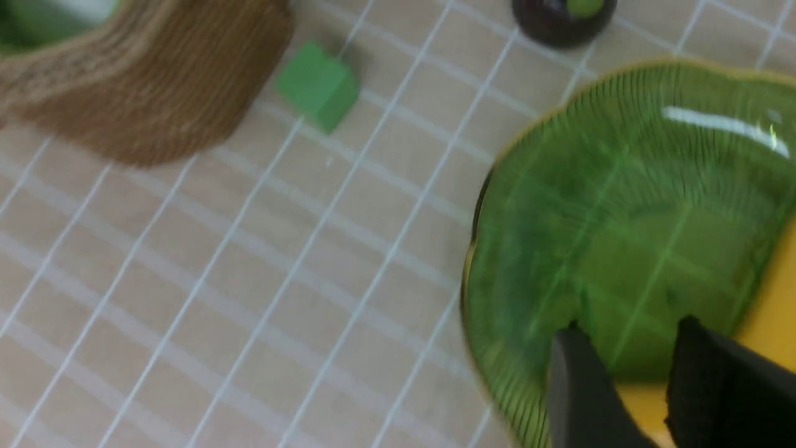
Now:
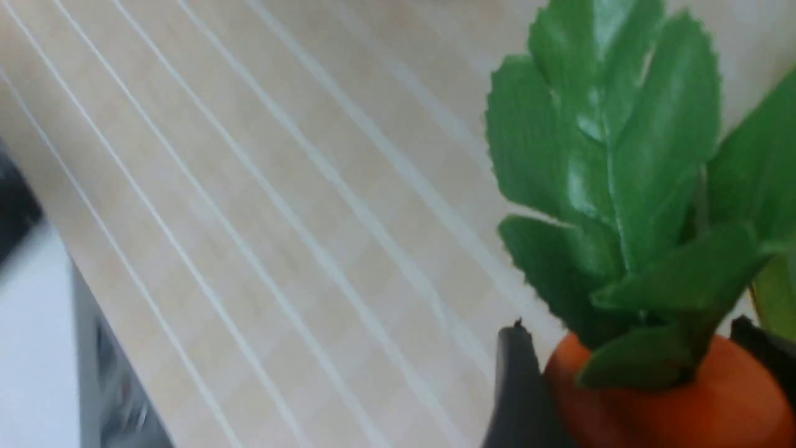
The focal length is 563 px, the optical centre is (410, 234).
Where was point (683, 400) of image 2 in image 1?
moved
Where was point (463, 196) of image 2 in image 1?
[244, 372]
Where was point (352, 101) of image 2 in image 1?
[103, 301]
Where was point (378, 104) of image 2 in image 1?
[131, 298]
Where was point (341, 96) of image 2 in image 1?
[89, 298]
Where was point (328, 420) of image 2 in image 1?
out of view
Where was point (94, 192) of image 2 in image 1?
out of view
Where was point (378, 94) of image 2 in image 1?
[129, 288]
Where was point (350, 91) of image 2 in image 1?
[97, 290]
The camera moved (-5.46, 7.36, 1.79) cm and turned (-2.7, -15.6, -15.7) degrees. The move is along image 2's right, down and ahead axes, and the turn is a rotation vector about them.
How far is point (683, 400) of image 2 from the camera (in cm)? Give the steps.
In image 1: it moved, so can't triangulate
Depth by eye ≈ 9.0 cm
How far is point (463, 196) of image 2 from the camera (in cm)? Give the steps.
In image 1: (244, 372)
Lens distortion: small
Corrected for the turn = (244, 372) rotated by (2.7, 15.6, 15.7) degrees = (375, 312)
Shift in y = 312 − 196 = 116 px
Pixels from centre = 312 − 234 = 78 px
Depth = (focal length × move down − pixels from centre × move ahead) / shift = (563 × 7.36 − 78 × 1.79) / 116 = (4143.68 − 139.62) / 116 = 4004.06 / 116 = 34.5 cm
